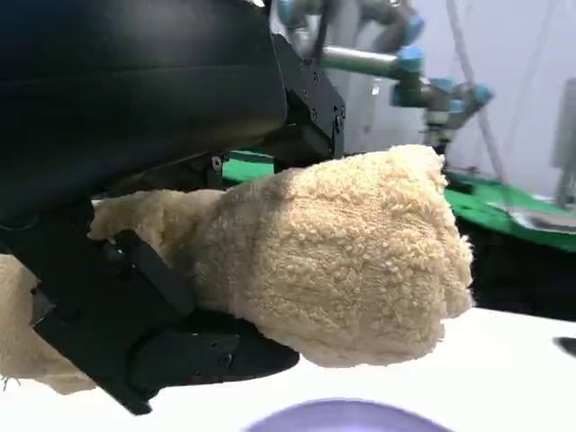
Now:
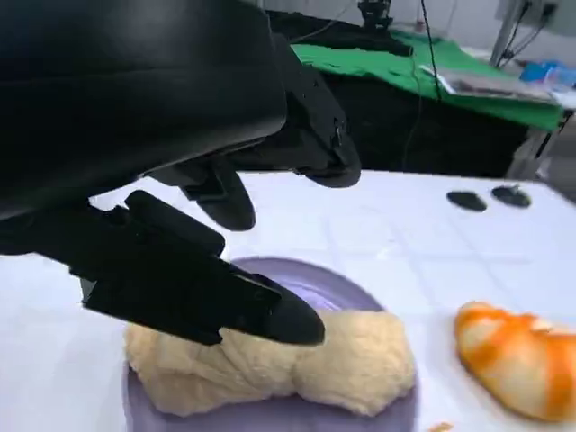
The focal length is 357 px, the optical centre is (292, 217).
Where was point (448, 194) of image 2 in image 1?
[559, 340]
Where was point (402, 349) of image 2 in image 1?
out of view
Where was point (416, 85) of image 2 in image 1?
[487, 219]
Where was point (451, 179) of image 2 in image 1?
[551, 322]
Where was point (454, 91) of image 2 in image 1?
[533, 226]
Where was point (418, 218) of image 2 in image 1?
[526, 366]
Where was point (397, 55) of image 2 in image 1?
[459, 193]
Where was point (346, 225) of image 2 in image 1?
[437, 366]
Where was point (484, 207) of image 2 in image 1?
out of view
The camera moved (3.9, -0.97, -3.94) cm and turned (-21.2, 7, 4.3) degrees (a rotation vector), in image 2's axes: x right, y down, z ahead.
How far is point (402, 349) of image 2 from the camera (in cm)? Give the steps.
Match in image 1: out of view, so can't triangulate
Depth by eye ≈ 22.5 cm
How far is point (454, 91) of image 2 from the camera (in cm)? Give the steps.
Match in image 1: (533, 226)
Lens distortion: small
Corrected for the turn = (533, 226) rotated by (21.2, -7, -4.3) degrees = (483, 76)
Parallax in x = 483 - 454 = 29 px
Pixels from centre = 483 - 292 = 191 px
Depth = (focal length × move right - pixels from centre × move ahead) / parallax = (357 × 3.9 - 191 × (-3.94)) / 29 = (1392.3 - (-752.54)) / 29 = 2144.84 / 29 = 74.0 cm
